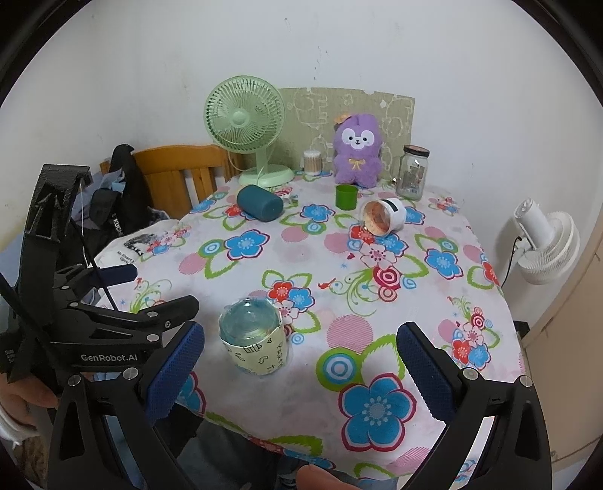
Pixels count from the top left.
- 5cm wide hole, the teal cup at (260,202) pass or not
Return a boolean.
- False
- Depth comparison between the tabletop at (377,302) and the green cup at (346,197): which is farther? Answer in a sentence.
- Of the two, the tabletop at (377,302) and the green cup at (346,197), the farther is the green cup.
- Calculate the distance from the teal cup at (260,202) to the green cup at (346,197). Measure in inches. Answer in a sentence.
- Between the teal cup at (260,202) and the green cup at (346,197), the distance is 7.4in.
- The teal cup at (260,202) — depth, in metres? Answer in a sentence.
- In this image, the depth of the teal cup at (260,202) is roughly 0.464m.
